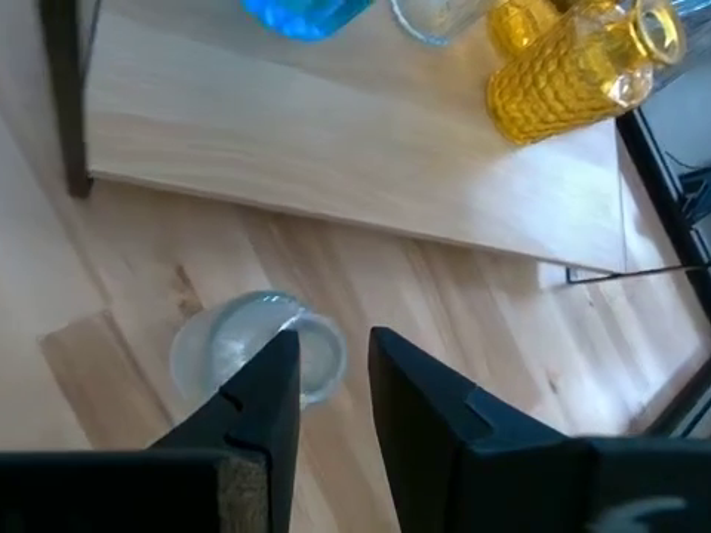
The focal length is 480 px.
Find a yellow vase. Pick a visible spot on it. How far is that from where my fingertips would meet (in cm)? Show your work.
Where the fingertips would meet: pixel (338, 349), depth ≈ 10.9 cm
Yellow vase: pixel (579, 76), depth ≈ 28.2 cm
Forward = object depth - fingertip depth = 28.2 - 10.9 = 17.3 cm
Right of the fingertips ≈ 15.9 cm
Down from the fingertips ≈ -13.1 cm
Straight-line distance = sqrt(forward^2 + right^2 + down^2) = sqrt(17.3^2 + 15.9^2 + (-13.1)^2) = 26.9 cm
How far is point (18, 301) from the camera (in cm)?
25.0
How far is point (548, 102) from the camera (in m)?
0.31
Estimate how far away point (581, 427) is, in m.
0.40
